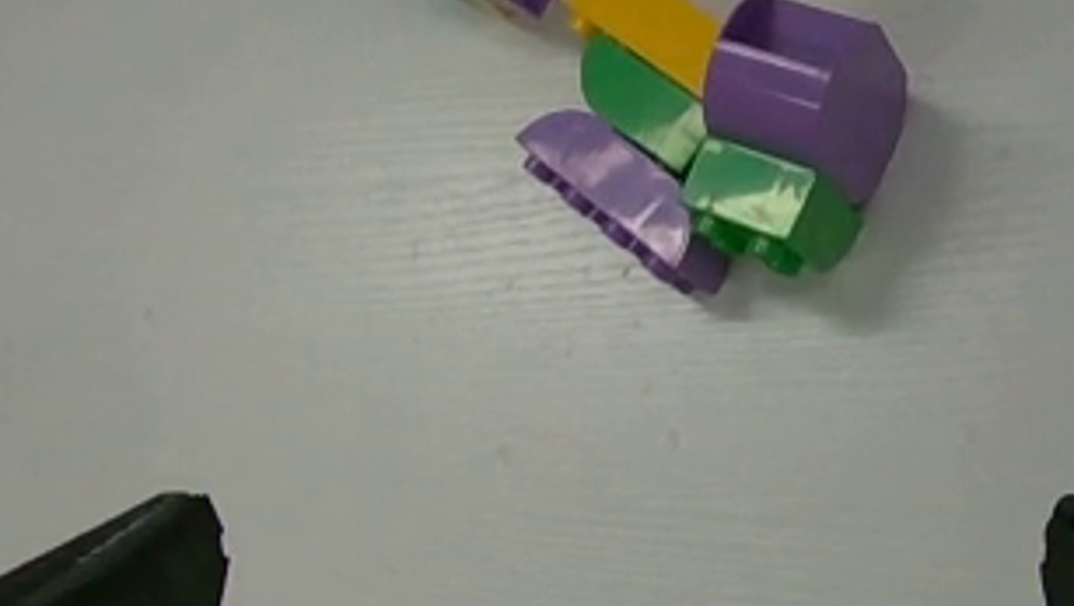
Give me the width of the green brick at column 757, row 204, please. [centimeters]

About 2.4 centimeters

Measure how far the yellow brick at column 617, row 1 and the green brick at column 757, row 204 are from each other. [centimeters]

About 8.1 centimeters

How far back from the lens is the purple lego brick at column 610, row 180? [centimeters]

About 36.4 centimeters

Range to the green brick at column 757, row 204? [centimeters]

About 32.9 centimeters

